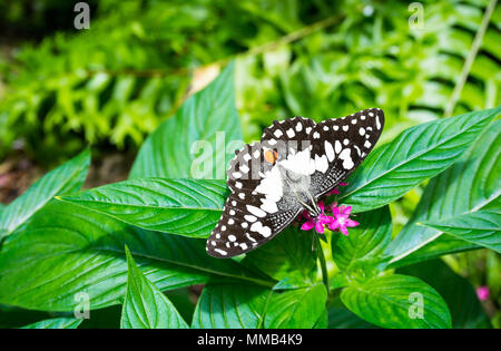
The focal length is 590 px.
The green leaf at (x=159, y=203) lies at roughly 22.4cm from the camera.
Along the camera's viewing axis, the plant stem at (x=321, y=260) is 23.5cm out.
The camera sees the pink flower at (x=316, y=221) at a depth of 22.2cm.
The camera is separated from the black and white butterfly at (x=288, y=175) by 23.0cm.
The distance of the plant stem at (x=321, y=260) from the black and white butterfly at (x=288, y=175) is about 3.7cm.
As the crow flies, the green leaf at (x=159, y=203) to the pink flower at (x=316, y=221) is 6.0cm.
